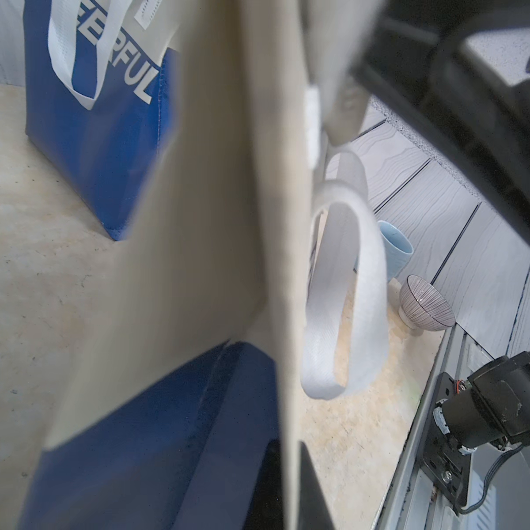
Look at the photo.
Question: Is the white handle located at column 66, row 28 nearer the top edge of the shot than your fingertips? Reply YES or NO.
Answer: YES

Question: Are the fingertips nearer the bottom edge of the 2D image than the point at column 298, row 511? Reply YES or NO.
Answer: NO

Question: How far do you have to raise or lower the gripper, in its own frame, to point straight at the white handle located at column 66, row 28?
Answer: up 0.155 m

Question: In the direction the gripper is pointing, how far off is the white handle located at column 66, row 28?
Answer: approx. 0.264 m

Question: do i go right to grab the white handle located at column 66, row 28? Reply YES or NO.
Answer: NO

